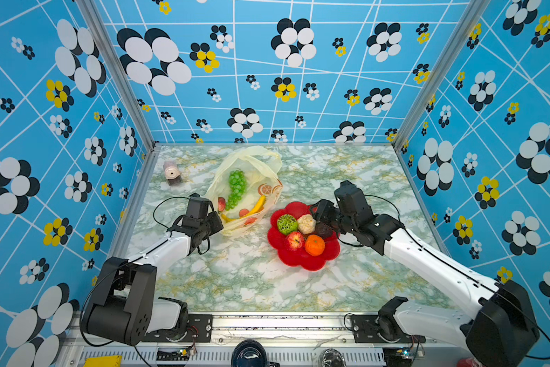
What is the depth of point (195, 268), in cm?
87.0
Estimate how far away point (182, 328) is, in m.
0.670
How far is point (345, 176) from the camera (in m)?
1.110
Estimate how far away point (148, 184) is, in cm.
109.1
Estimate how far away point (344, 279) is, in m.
0.845
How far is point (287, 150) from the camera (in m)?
1.204
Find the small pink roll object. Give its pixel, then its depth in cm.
(171, 170), 102.2 cm
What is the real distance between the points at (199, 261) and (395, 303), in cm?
59.6
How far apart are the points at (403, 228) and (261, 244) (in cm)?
49.0
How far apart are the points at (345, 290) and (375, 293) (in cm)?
9.2
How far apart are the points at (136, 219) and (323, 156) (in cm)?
83.5
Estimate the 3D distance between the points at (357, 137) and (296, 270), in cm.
71.3
